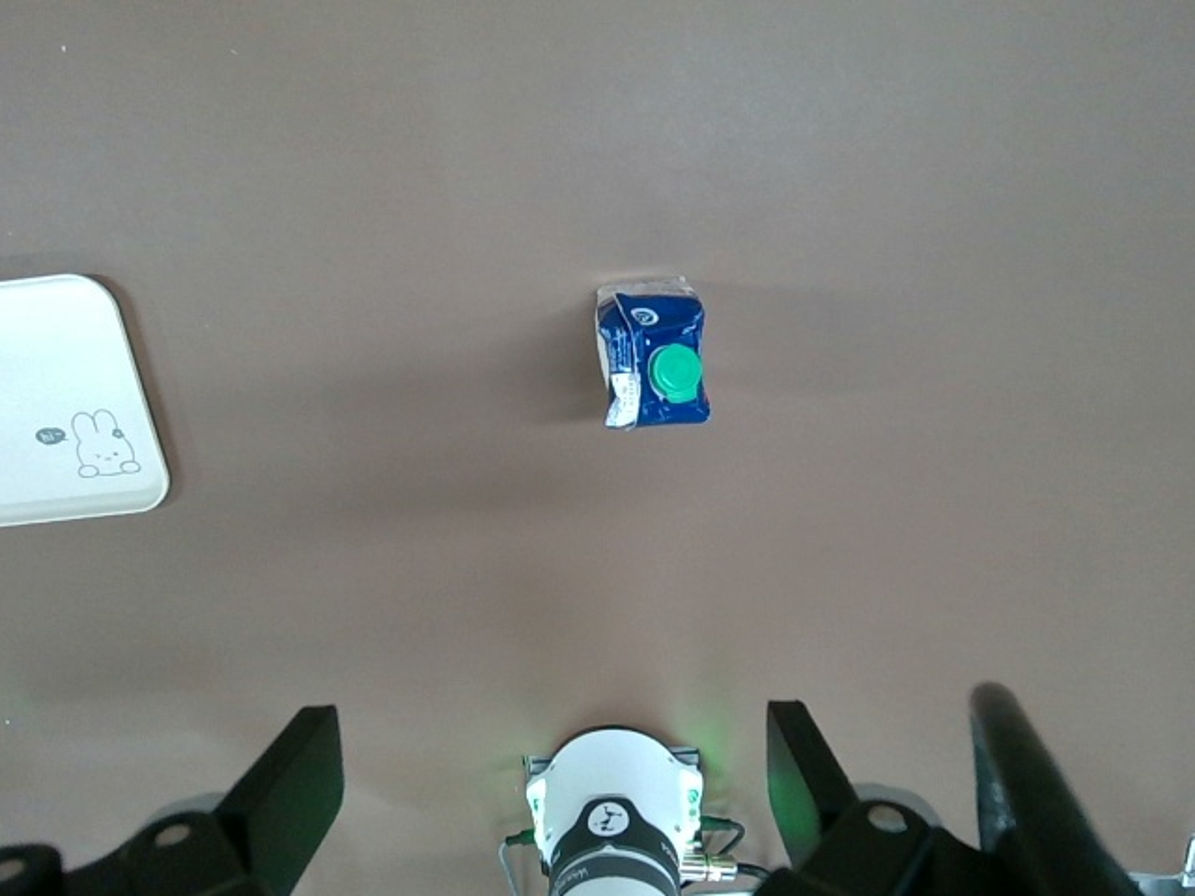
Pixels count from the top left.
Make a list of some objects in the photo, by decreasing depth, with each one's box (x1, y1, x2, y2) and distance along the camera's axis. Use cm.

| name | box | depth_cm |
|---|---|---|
| white plastic tray | [0, 274, 168, 526] | 66.1 |
| blue drink carton | [596, 276, 710, 429] | 44.1 |

